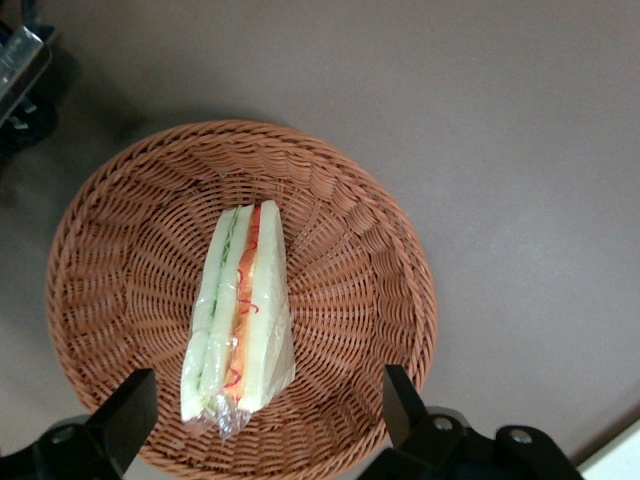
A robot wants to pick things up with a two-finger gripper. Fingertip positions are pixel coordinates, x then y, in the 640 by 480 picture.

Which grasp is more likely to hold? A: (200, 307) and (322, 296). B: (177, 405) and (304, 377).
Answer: B

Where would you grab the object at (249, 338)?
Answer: [[168, 374], [298, 342]]

